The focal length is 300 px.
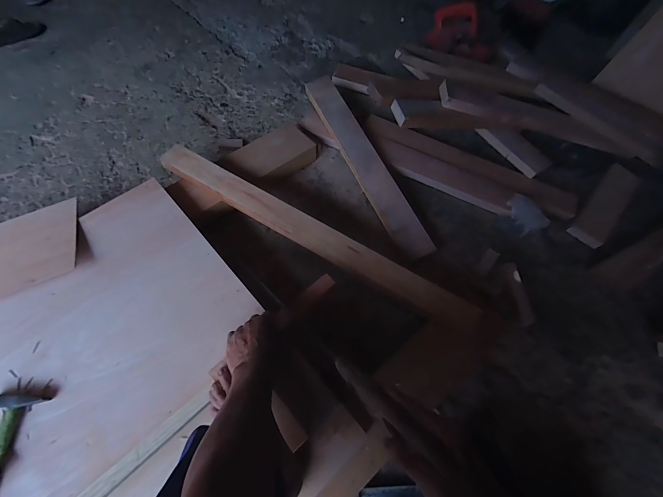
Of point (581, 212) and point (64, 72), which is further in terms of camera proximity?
point (64, 72)

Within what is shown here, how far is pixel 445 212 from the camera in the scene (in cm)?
83.7

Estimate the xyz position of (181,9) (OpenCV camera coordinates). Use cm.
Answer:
(-59.2, -94.5, 119.1)

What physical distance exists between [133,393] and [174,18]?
1.328 metres

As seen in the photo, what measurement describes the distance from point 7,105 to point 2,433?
0.985 metres

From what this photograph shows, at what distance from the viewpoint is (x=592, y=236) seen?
804 millimetres

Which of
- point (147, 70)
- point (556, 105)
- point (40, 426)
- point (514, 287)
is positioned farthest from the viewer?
point (147, 70)

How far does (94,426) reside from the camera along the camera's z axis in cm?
51.5

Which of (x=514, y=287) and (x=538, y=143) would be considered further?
(x=538, y=143)

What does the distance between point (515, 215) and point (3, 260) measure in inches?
45.57

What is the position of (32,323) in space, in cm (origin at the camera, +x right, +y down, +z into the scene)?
(-56.6, 14.1, 57.2)

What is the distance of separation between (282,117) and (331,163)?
0.241 metres

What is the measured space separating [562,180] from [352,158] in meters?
0.606

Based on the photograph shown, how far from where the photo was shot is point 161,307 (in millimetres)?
604

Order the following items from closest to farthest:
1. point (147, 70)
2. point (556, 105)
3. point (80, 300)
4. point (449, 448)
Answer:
point (449, 448) → point (80, 300) → point (556, 105) → point (147, 70)

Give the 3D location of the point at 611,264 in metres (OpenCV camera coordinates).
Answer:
(0.712, 0.040, 0.768)

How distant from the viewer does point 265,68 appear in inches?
42.16

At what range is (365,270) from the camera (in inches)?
26.42

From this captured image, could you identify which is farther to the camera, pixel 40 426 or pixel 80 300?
pixel 80 300

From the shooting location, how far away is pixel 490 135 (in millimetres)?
894

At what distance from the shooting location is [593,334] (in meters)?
0.709

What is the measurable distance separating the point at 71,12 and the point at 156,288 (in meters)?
1.272

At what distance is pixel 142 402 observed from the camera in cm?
53.6
